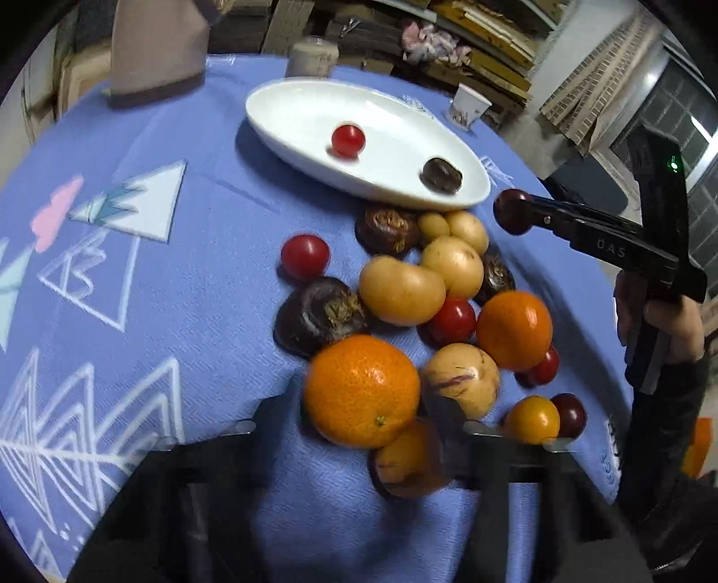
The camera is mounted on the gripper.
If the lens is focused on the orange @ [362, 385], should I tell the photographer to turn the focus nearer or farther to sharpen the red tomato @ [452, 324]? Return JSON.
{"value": "farther"}
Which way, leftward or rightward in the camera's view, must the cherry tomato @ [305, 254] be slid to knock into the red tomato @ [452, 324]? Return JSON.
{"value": "rightward"}
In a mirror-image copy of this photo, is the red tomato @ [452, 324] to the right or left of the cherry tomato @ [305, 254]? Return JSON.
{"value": "left"}
